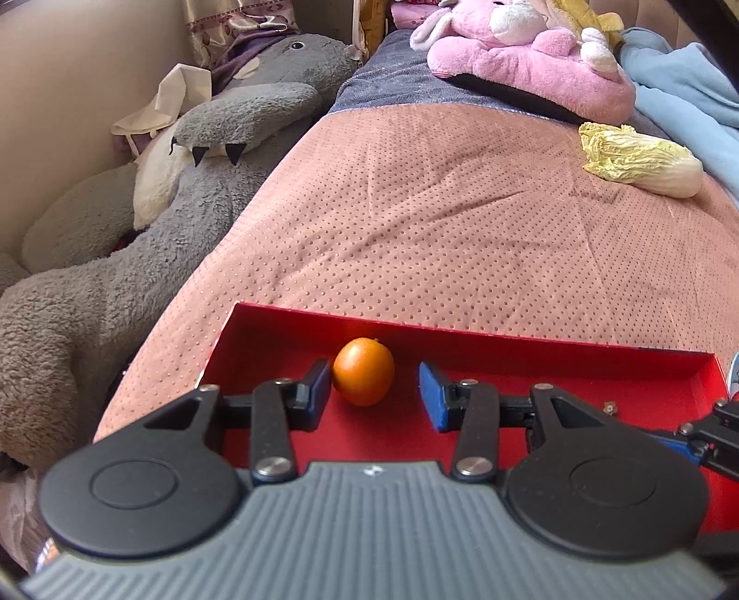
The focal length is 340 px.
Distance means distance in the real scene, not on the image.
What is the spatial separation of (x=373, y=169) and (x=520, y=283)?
16.0cm

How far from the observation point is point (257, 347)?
0.599 ft

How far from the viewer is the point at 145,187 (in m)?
0.625

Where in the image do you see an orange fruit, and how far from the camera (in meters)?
(364, 377), 0.152 meters

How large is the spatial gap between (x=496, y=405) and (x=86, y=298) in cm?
62.4

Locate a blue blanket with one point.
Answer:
(684, 93)

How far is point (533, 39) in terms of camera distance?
40.1 cm

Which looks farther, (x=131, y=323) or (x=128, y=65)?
(x=128, y=65)

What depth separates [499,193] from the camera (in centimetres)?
29.1

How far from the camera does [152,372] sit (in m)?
0.181

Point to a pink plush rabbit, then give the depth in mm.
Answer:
(522, 60), 399 mm

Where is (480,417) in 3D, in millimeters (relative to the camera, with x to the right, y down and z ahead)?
(27, 34, 81)

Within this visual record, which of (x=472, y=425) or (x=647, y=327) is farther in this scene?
(x=647, y=327)

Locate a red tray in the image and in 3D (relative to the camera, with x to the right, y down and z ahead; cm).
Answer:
(531, 365), at (8.8, 4.6, 17.5)

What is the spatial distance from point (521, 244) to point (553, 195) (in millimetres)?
96

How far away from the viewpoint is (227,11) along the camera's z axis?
87.6 cm

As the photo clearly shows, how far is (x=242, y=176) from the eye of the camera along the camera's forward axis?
1.969 feet

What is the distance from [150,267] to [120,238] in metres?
0.230

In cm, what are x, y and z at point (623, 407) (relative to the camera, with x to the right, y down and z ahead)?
(15.8, 7.9, 16.6)

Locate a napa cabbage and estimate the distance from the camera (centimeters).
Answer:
[640, 159], 31.4 centimeters

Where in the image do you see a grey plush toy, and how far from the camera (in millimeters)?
[139,222], 636 millimeters

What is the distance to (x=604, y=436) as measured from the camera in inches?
2.31

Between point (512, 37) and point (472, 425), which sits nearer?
point (472, 425)
